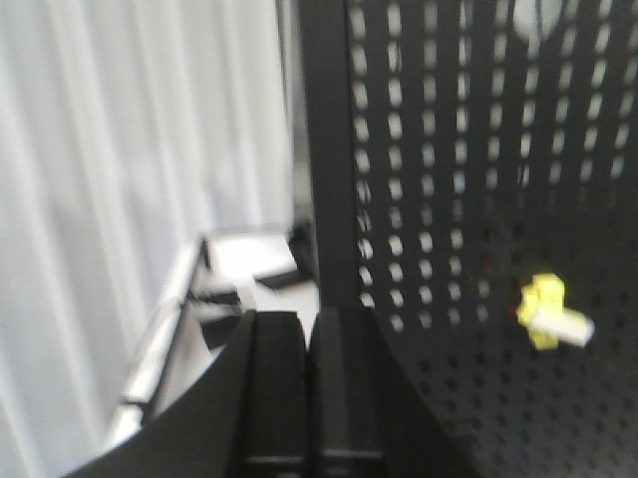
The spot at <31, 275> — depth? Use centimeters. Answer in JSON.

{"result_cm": 101.3}

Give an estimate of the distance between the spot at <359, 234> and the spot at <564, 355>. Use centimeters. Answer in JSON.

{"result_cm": 14.2}

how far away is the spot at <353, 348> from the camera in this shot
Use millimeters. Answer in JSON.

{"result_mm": 94}

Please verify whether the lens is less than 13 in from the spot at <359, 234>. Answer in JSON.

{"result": true}

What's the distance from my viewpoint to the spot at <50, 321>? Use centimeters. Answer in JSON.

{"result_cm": 104.1}

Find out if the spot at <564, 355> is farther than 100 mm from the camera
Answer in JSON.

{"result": true}

